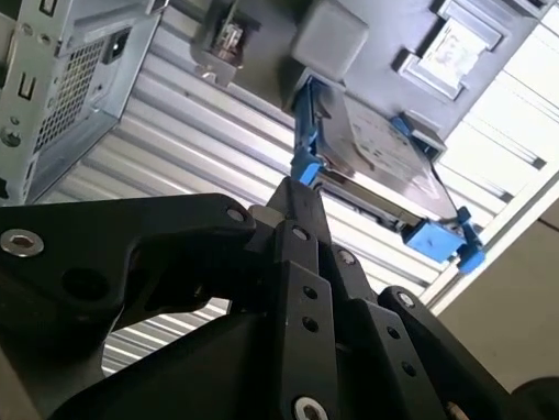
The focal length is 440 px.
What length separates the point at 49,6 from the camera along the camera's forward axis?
0.166 meters

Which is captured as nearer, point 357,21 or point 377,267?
point 357,21

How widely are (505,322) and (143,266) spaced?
5.747 ft

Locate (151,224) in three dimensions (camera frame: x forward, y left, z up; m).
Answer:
(0.092, 0.027, -0.003)

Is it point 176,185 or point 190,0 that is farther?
point 176,185

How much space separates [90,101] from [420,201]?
0.234 meters

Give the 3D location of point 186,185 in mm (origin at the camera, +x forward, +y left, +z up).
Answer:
(398, 85, 23)

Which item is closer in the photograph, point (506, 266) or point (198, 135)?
point (198, 135)

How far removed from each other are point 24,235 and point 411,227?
0.199m

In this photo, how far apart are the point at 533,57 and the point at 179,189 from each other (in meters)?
0.314

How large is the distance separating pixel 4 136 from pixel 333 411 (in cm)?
19.5

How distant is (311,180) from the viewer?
0.213 m

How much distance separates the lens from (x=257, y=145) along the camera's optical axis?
377 mm

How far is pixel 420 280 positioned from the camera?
17.88 inches

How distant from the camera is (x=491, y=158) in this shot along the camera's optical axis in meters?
0.380

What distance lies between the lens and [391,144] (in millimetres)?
297

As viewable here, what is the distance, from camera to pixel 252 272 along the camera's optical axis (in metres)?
0.111

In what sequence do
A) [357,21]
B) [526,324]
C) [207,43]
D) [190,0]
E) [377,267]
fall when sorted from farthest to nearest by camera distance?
[526,324], [377,267], [190,0], [207,43], [357,21]

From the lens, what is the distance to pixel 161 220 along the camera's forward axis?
0.095 meters

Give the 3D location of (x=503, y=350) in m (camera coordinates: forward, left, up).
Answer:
(1.639, -0.858, -0.536)

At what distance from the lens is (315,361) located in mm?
72

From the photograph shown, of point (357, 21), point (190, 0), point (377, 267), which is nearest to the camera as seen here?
point (357, 21)

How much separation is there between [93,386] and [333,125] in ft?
0.724
